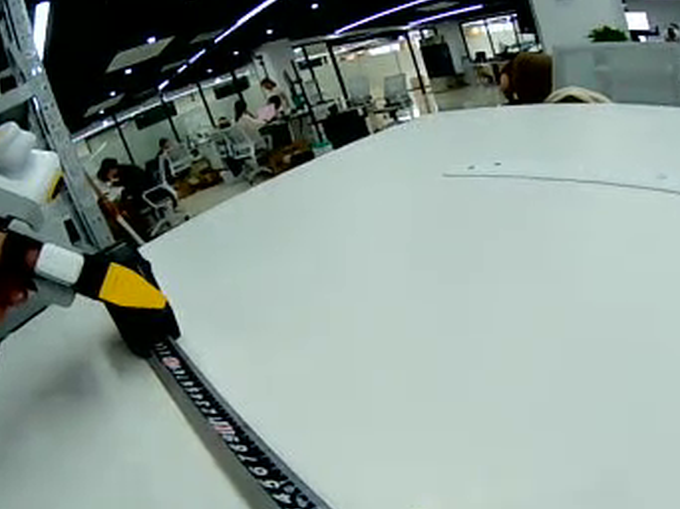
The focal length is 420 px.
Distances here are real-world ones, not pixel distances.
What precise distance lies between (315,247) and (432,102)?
17.849 feet

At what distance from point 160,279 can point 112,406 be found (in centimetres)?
24.7

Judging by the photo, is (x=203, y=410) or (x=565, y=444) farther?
(x=203, y=410)

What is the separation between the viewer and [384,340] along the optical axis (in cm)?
22.8

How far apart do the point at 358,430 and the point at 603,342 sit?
0.125 metres

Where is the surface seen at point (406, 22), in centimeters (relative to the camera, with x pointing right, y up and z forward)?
(100.8, 348.1, 555.0)

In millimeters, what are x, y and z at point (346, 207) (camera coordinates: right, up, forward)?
(8, 54, 488)

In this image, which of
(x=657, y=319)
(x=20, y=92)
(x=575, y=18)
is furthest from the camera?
(x=575, y=18)

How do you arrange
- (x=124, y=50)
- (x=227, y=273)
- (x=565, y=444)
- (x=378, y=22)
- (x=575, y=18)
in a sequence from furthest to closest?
(x=378, y=22), (x=124, y=50), (x=575, y=18), (x=227, y=273), (x=565, y=444)

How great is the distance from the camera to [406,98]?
5.406 meters

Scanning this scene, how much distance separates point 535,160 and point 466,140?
0.224 m

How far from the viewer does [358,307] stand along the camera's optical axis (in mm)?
271

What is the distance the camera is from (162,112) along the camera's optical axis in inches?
212.51

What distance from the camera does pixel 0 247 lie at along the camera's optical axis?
0.738 feet

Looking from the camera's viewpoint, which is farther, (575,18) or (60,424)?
(575,18)

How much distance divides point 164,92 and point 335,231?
6.032 meters

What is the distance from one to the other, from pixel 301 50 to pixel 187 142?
2.071m

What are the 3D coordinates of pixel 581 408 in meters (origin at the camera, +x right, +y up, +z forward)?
(0.100, -0.058, 0.143)

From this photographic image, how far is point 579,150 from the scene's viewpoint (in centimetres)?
47.3

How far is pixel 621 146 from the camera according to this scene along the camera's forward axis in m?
0.453

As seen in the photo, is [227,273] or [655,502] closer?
[655,502]

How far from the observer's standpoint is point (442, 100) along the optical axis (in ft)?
17.273

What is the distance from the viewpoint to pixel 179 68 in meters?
5.406
